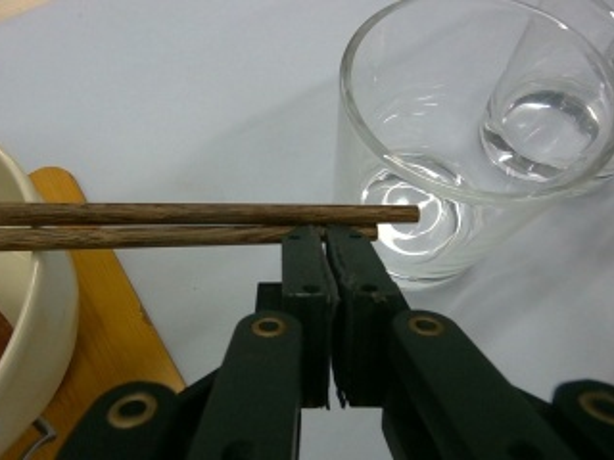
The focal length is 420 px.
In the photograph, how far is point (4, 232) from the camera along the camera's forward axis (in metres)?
0.084

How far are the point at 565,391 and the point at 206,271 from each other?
0.142 meters

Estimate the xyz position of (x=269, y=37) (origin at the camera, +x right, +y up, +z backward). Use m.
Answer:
(-0.022, 0.112, -0.241)

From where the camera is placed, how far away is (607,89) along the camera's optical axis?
0.113m

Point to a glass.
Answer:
(457, 144)

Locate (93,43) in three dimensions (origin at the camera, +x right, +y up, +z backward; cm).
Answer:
(-12.5, 11.0, -23.7)

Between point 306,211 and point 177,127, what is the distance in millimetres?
132

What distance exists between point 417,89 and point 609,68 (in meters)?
0.059

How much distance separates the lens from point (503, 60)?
143mm

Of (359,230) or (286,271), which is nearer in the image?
(286,271)

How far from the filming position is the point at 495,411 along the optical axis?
53mm

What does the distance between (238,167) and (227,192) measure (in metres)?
0.015

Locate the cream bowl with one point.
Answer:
(25, 288)

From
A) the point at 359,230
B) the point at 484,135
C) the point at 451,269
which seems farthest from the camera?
the point at 484,135

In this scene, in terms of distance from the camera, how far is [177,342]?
6.42 inches

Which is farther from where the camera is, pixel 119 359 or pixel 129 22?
pixel 129 22

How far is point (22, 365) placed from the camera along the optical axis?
0.099 meters

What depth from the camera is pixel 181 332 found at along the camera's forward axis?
0.541ft

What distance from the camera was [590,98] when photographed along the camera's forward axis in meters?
0.120
